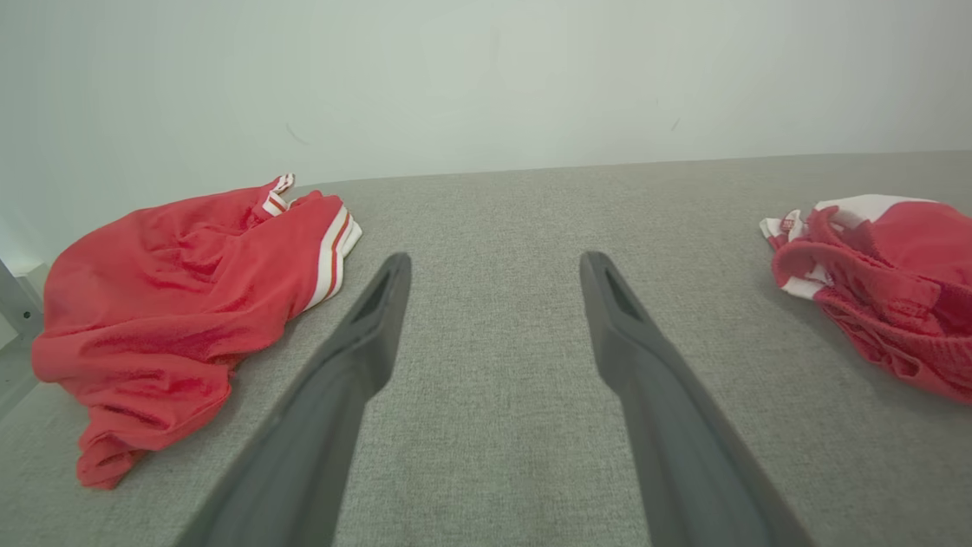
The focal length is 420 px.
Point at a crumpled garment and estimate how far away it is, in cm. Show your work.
Position in the image: (186, 288)
Opposite edges: (62, 386), (339, 197)
Apparent span = √((339 − 62)² + (386 − 197)²) = 335 px
Actual span ≈ 22.4 cm
Distance = focal length × actual span / apparent span = 420 × 22.4 / 335 = 28.1 cm
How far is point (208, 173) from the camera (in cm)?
68.6
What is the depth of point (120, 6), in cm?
56.7
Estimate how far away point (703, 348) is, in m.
0.245
